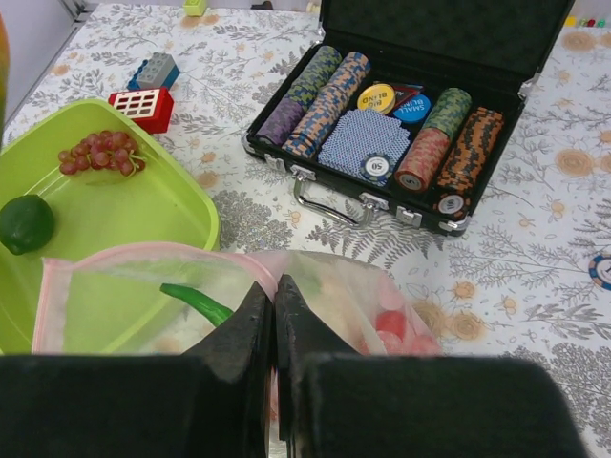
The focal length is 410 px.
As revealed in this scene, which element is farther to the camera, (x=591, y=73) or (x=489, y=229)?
(x=591, y=73)

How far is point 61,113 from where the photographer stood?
0.559 metres

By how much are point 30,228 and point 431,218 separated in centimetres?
49.9

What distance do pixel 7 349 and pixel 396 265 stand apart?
0.433 m

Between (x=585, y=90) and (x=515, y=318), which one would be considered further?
(x=585, y=90)

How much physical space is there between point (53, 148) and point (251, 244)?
0.340 meters

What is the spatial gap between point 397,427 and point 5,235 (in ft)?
2.029

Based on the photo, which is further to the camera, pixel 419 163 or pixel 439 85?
pixel 439 85

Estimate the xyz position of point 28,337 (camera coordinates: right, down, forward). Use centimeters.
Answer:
(-33.0, 12.9, 46.4)

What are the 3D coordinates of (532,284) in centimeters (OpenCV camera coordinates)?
(23.5, 5.8, 44.4)

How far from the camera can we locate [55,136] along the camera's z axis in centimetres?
57.3

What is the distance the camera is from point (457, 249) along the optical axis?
1.552ft

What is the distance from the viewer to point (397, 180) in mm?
500

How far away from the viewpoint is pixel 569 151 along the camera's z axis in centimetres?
51.0

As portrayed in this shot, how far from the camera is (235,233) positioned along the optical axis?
0.522m

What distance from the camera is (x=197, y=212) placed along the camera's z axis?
0.525 meters

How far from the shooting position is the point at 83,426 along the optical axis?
0.029m

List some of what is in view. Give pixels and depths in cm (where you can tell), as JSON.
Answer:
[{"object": "green pod", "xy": [198, 301]}, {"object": "red tomato", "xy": [392, 325]}, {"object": "dark green fruit", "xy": [25, 223], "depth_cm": 51.0}]
